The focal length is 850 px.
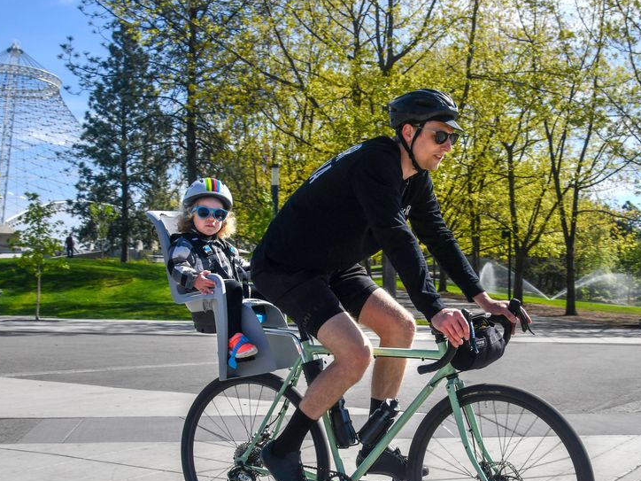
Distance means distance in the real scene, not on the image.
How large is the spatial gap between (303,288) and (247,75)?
22442 millimetres

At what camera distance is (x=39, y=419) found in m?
6.89

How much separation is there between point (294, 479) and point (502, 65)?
2671 centimetres

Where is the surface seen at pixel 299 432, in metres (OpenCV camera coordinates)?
(-0.09, 0.81, 3.58)

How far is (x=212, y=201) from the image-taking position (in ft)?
16.6

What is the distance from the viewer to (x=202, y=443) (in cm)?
403

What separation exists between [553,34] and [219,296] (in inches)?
1184

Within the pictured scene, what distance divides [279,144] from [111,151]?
954 inches

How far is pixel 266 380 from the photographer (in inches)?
153

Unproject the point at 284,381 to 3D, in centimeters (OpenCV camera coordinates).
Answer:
(-16, 63, 383)

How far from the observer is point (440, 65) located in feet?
91.5

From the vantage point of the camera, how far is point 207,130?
31.0m

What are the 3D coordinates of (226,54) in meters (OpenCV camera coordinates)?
(-2.79, -5.52, 26.00)

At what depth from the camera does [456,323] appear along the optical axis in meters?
3.10

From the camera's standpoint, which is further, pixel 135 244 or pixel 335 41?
pixel 135 244

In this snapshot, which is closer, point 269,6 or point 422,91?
point 422,91

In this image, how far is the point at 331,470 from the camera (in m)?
3.59

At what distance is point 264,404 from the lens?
12.7 ft

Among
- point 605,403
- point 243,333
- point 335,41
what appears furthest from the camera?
point 335,41

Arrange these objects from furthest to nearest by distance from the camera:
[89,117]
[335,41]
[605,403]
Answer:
[89,117], [335,41], [605,403]

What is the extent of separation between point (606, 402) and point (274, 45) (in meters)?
20.5

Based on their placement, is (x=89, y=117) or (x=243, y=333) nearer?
(x=243, y=333)

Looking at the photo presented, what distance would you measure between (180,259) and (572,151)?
3444cm
